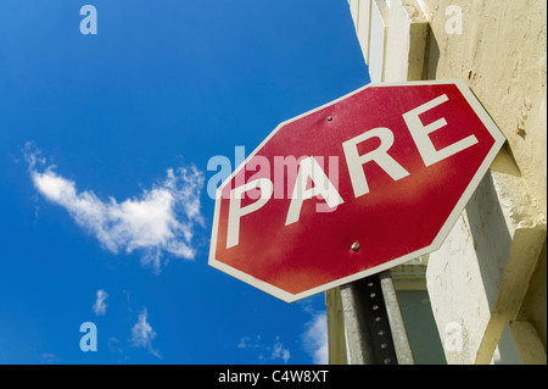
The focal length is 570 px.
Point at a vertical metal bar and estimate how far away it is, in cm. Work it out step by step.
Location: (374, 322)
Edge pixels: (363, 278), (384, 364)
Size in the image = √((384 − 363)² + (364 − 278)²) = 89 px
Actual size ≈ 22.0 cm
Distance from the camera = focal length × actual size ÷ size in the image = 570 × 22.0 ÷ 89 = 140.9 cm
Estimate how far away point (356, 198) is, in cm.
171.3
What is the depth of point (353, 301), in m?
1.494
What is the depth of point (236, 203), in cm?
194.9
